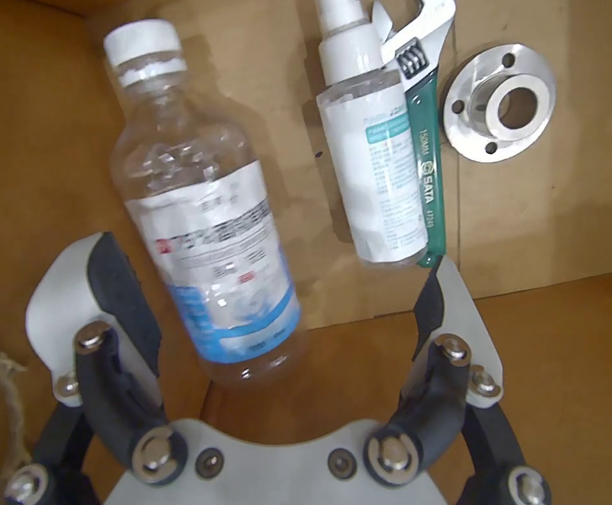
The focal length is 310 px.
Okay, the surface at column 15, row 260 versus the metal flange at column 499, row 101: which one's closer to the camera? The surface at column 15, row 260
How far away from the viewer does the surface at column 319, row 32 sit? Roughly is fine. 158mm
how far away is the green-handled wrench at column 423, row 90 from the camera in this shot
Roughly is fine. 168mm
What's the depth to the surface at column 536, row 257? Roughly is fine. 216mm
